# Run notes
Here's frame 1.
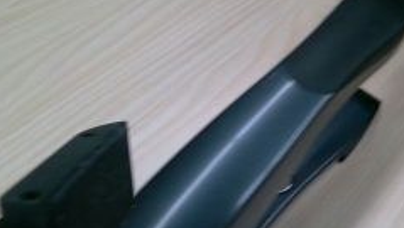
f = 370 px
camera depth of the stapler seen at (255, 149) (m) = 0.139
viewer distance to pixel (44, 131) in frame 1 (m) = 0.251
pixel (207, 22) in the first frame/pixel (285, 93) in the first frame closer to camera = pixel (285, 93) in the first frame
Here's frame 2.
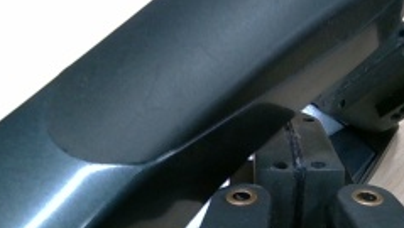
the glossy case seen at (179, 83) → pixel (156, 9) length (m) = 0.015
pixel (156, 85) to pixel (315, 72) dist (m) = 0.033
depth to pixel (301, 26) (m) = 0.066
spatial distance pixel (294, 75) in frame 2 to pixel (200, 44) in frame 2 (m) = 0.020
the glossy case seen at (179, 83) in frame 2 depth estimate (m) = 0.065
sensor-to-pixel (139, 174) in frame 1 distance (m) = 0.230
